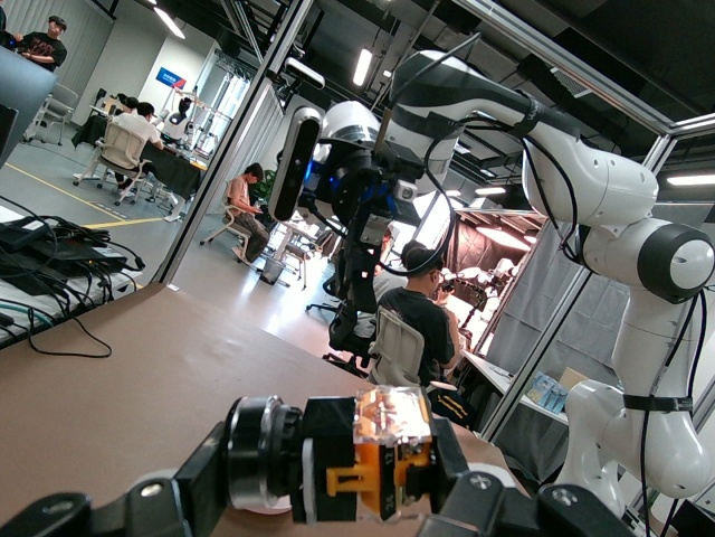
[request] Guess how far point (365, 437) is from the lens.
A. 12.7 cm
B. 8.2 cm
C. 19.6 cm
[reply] A
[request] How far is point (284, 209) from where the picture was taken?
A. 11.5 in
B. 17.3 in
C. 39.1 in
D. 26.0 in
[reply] B
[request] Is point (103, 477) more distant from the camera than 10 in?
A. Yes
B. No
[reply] A
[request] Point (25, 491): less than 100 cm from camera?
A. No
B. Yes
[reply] B
